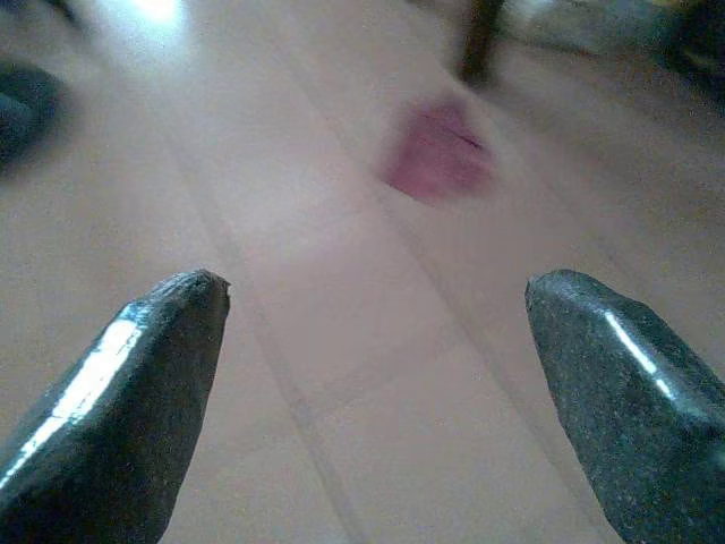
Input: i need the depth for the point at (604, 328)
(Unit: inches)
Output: About 2.8 inches
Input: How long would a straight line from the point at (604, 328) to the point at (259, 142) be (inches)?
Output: About 35.1 inches
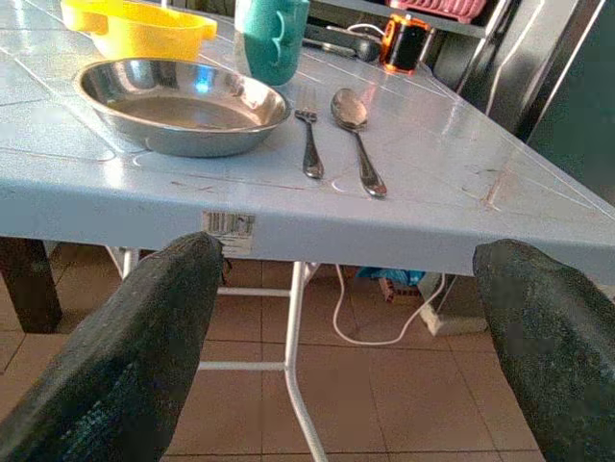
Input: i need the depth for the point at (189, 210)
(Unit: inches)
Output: About 9.7 inches
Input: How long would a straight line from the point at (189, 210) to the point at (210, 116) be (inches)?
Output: About 5.1 inches
